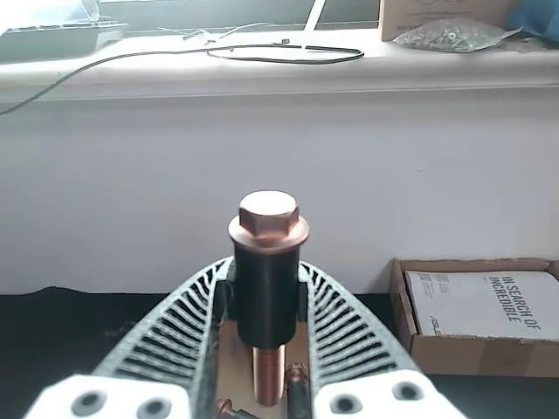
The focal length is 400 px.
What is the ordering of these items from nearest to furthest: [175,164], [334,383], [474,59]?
1. [334,383]
2. [474,59]
3. [175,164]

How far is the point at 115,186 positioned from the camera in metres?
0.42

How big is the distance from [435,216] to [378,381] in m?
0.35

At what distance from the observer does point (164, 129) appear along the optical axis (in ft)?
1.27

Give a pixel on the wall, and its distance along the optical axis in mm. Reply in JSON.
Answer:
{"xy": [131, 191], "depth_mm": 417}

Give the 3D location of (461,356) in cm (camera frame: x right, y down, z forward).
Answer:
(16.1, 13.2, 34.5)

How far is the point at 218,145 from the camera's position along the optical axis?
1.275 ft

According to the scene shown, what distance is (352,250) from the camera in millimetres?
431

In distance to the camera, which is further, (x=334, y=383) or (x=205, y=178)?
(x=205, y=178)

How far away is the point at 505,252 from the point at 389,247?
4.61 inches

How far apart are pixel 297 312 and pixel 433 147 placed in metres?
0.30

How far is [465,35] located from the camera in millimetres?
343

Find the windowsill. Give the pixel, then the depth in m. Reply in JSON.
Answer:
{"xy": [263, 75], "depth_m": 0.351}

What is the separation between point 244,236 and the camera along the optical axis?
11.7 cm

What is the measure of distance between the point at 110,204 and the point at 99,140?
2.77 inches

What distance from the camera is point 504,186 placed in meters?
0.38

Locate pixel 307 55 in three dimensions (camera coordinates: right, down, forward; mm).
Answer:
(29, -138, 369)

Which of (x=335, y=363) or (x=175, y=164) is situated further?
(x=175, y=164)

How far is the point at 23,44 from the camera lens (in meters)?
0.41
